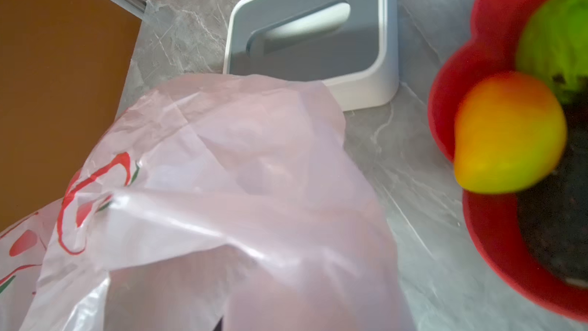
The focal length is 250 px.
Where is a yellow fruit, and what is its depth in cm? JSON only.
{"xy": [510, 120], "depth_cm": 12.5}
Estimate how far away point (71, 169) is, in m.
0.519
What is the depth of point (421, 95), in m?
0.226
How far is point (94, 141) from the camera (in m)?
0.550
